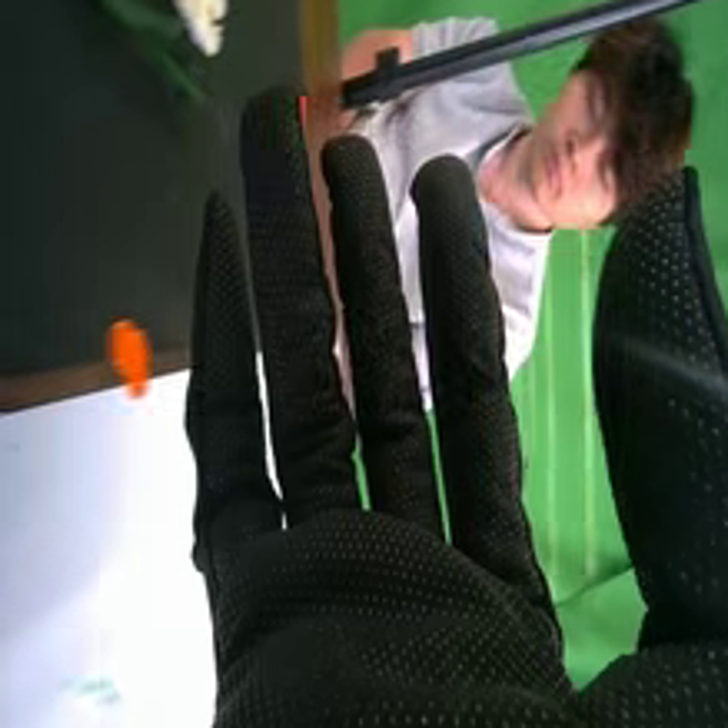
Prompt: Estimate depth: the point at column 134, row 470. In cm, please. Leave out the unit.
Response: 16.6

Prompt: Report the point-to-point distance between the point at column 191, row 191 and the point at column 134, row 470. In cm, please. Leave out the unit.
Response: 9.1

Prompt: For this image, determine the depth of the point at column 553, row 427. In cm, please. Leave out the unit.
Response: 121.8

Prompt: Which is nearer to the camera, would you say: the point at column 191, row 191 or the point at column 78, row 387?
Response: point at column 78, row 387

